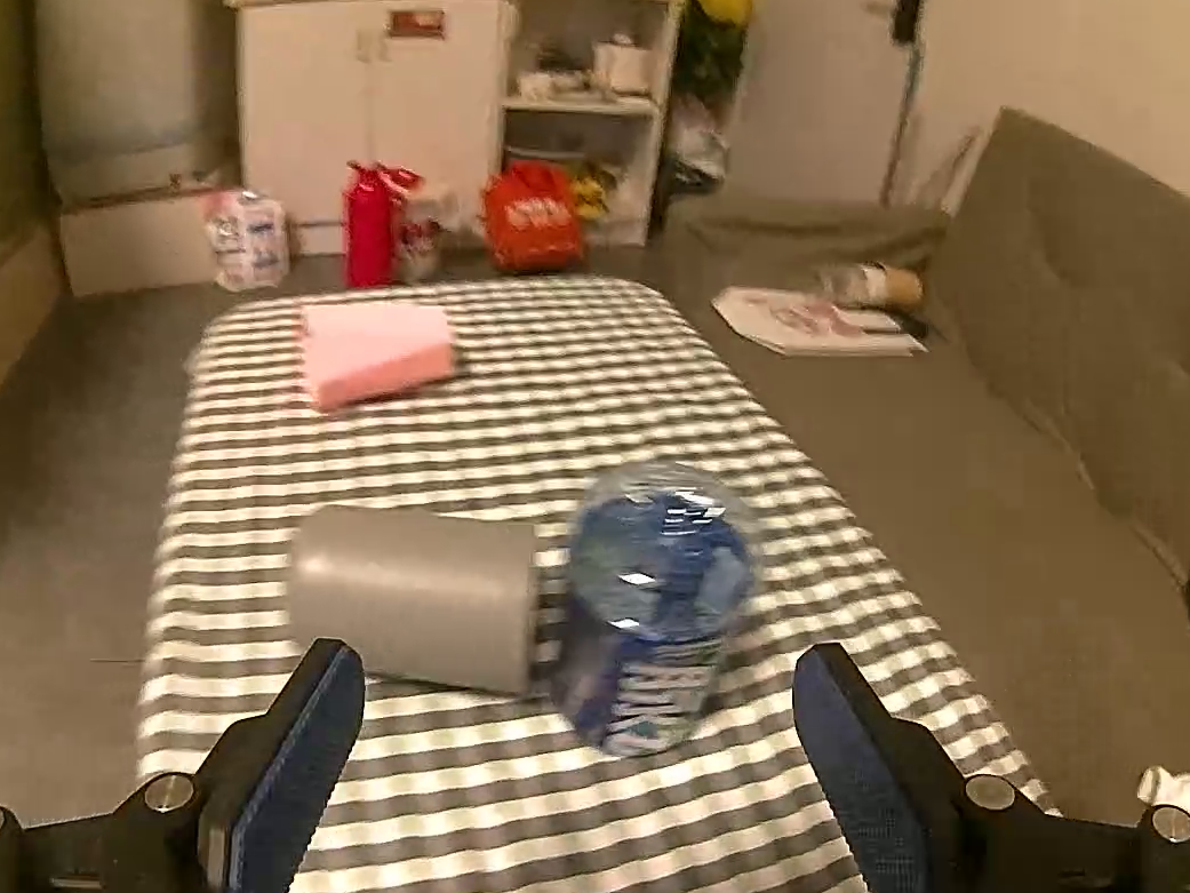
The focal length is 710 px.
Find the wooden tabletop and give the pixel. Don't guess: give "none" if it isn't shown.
none
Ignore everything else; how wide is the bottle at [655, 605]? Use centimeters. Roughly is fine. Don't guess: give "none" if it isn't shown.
6 centimeters
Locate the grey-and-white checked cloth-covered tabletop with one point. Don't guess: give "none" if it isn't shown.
[487, 884]
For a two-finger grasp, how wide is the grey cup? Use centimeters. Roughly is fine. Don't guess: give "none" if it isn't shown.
7 centimeters
